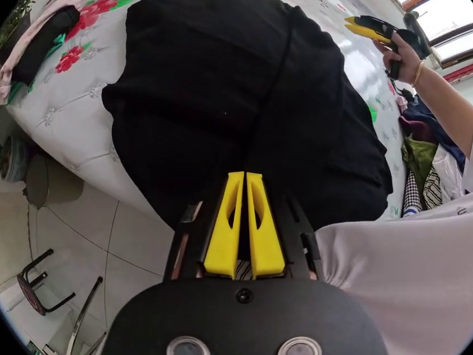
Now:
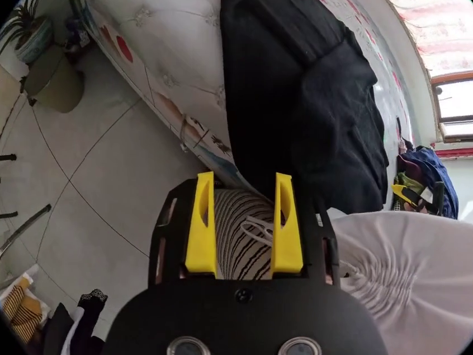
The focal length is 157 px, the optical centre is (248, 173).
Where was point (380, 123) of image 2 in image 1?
[364, 109]
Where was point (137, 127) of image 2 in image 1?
hidden
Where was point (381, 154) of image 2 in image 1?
[374, 146]
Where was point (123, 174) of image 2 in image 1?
[149, 228]
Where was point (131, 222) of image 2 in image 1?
hidden
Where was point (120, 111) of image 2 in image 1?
hidden
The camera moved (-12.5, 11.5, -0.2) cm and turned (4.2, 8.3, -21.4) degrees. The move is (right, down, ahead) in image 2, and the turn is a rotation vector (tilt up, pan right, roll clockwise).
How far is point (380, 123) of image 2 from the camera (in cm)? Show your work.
Match in image 1: (364, 109)
Lens distortion: too large to triangulate
Depth by eye ~ 35.2 cm
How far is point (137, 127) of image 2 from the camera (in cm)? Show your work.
Match in image 1: hidden, so can't triangulate
Depth by eye ~ 72.0 cm
